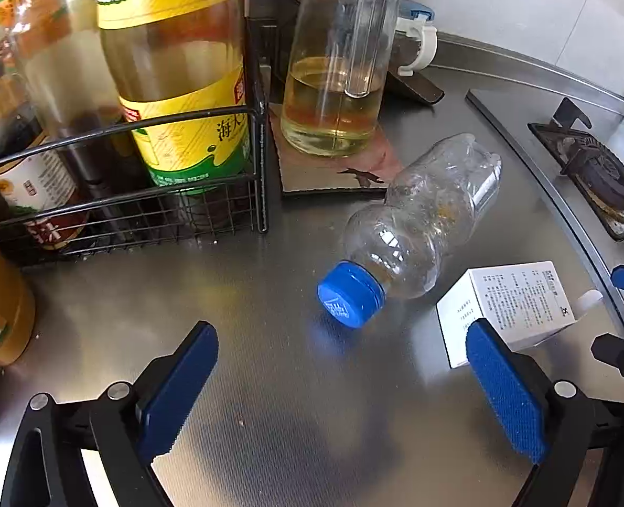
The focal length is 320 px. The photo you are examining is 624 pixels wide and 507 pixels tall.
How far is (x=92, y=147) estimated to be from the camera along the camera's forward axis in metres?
0.133

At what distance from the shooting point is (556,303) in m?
0.144

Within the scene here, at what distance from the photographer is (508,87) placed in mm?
403

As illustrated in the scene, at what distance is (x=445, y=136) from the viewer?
291 mm

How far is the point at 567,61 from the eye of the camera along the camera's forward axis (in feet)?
1.361

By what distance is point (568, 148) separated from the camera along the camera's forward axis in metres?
0.302

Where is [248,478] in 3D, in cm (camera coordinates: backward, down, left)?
(-12.9, 11.1, 3.4)

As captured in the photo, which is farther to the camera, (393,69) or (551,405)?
(393,69)

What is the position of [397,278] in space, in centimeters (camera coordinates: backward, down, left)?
(-15.1, 1.2, -4.1)

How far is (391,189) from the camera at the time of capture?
183 millimetres

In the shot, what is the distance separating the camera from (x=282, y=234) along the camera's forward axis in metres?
0.208

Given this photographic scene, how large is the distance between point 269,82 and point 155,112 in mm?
169

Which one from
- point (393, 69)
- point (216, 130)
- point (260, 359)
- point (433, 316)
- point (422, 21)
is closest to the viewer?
point (216, 130)

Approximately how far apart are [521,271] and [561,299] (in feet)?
0.108

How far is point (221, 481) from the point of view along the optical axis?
126mm

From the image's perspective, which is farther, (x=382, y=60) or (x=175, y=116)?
(x=382, y=60)

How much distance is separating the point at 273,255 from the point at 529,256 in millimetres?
198

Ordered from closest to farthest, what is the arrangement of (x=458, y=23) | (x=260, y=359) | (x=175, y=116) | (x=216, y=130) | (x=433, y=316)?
(x=175, y=116)
(x=216, y=130)
(x=260, y=359)
(x=433, y=316)
(x=458, y=23)

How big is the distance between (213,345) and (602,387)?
267mm

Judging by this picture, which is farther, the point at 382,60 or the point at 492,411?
the point at 382,60

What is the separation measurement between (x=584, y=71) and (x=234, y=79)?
780mm

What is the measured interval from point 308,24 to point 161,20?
0.371ft

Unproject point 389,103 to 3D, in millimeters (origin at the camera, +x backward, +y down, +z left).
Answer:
(-314, -162, -81)
